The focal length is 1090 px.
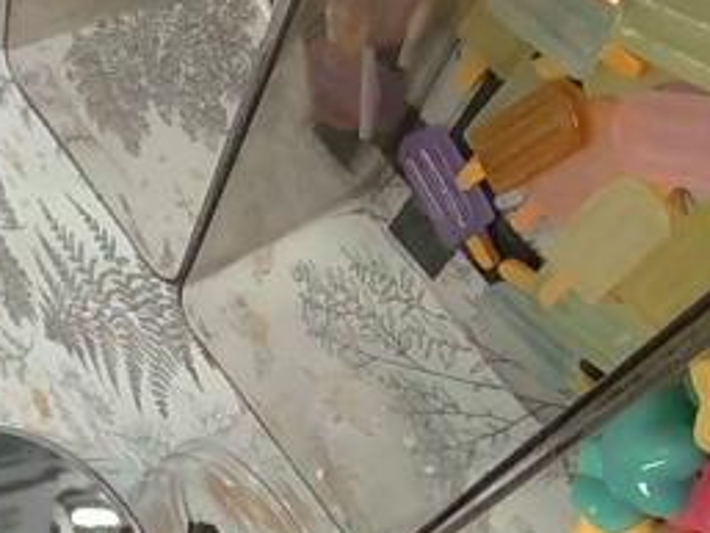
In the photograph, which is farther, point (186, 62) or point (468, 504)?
point (186, 62)

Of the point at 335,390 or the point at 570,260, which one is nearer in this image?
the point at 570,260

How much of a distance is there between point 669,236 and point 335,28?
70mm

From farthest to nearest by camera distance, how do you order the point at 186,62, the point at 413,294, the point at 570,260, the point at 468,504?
the point at 186,62 → the point at 413,294 → the point at 570,260 → the point at 468,504

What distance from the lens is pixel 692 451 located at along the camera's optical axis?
204mm

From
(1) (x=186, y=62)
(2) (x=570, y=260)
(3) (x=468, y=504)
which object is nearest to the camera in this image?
(3) (x=468, y=504)

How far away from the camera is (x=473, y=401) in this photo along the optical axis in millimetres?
286

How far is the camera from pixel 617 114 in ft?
0.67

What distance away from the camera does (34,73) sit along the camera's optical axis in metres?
0.40

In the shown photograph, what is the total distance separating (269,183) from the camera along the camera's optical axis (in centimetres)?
22.9

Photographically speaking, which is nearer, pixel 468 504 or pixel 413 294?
pixel 468 504

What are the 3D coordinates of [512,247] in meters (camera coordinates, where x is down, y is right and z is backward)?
(-0.004, 0.034, -0.251)

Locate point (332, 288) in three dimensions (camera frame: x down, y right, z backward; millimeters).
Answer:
(7, -7, -313)

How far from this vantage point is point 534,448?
0.18 meters

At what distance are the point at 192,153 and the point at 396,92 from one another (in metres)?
0.11

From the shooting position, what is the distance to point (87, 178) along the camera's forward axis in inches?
15.97

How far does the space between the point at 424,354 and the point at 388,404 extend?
0.096 feet

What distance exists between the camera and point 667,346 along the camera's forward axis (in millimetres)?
151

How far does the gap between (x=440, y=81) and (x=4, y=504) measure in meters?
0.13

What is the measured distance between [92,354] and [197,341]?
10.4 cm

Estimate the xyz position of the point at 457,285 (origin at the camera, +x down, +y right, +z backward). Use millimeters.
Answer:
(5, 24, -271)

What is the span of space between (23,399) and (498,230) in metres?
0.40

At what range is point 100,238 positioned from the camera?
417mm
